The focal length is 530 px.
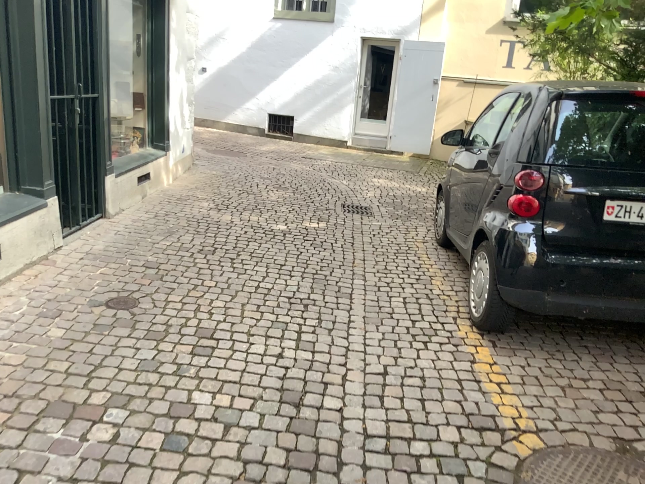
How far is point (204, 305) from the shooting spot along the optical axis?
10.9ft

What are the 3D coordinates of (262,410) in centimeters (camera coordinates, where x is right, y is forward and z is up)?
(-24, 235, -74)

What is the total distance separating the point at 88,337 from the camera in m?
2.74

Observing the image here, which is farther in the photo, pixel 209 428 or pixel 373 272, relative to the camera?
pixel 373 272

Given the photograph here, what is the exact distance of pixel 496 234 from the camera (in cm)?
316

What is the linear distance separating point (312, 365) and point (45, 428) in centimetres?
126

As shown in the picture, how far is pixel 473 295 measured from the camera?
341 cm

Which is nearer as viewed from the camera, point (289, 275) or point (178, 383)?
point (178, 383)

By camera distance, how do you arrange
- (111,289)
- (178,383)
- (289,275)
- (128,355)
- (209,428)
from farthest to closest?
(289,275), (111,289), (128,355), (178,383), (209,428)

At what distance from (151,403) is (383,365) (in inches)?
47.4

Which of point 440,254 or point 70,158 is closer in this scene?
point 70,158

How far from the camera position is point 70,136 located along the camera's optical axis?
4102mm

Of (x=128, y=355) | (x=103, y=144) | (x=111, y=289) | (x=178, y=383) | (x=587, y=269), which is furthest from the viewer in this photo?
(x=103, y=144)

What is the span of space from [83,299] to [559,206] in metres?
2.77

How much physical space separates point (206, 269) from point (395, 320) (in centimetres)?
144

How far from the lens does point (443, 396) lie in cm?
260

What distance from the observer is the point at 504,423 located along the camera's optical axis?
7.88 feet

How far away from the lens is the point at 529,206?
9.59 feet

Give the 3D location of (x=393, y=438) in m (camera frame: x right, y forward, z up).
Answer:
(0.32, 2.25, -0.83)

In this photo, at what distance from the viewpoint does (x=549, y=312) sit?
2975mm

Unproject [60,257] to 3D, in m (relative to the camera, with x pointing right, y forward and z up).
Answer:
(-1.81, 3.77, -0.10)

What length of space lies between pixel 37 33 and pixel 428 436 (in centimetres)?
336

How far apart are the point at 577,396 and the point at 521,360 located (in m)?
0.37
